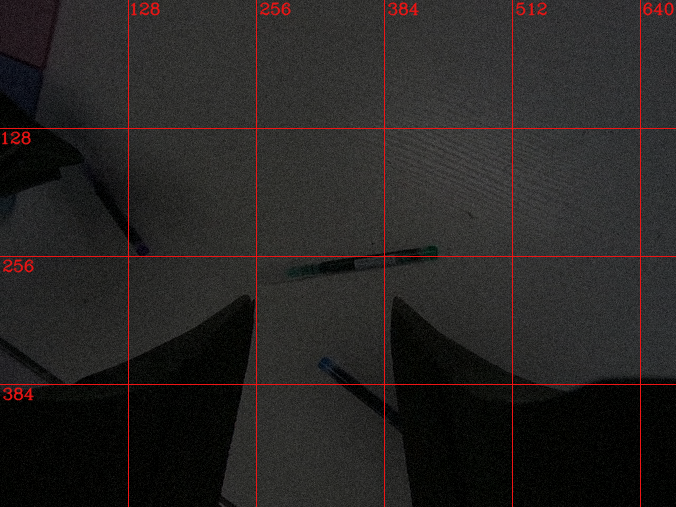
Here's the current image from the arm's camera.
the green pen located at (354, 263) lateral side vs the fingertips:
right
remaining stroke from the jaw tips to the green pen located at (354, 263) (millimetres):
106
